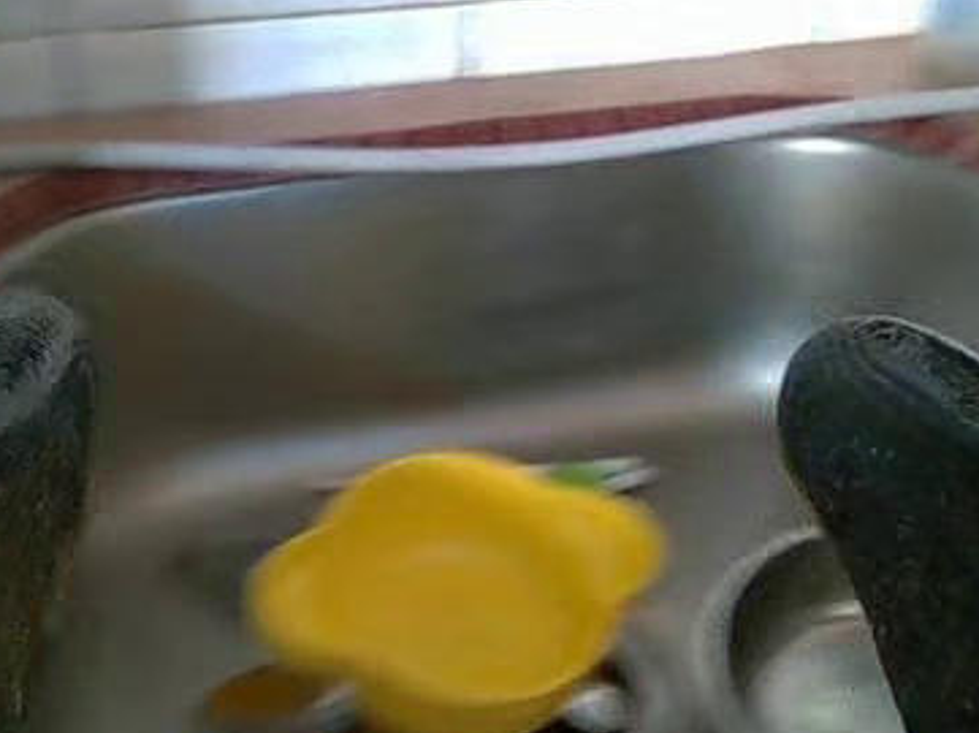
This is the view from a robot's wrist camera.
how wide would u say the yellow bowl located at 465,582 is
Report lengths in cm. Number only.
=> 10.5
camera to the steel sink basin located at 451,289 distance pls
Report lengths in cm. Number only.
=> 47.7
